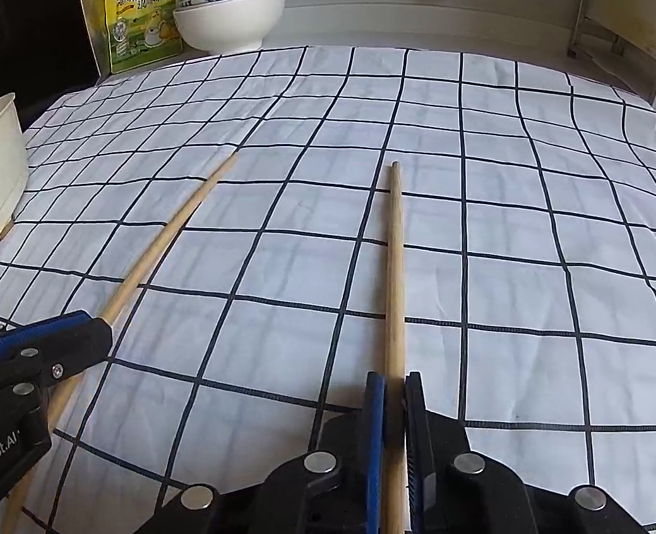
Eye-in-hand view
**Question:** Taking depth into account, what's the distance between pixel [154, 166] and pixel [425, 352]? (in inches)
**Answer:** Measured point to point, pixel [154, 166] and pixel [425, 352] are 8.5 in apart.

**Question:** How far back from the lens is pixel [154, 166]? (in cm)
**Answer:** Looking through the camera, pixel [154, 166] is about 24.4 cm away.

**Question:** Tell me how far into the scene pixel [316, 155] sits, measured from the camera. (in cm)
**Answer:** The z-distance from the camera to pixel [316, 155] is 22.7 cm.

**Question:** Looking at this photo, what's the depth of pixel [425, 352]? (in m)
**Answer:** Looking through the camera, pixel [425, 352] is about 0.134 m away.

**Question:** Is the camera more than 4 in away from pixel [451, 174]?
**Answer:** yep

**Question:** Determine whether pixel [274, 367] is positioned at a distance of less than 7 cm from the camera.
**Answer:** nope

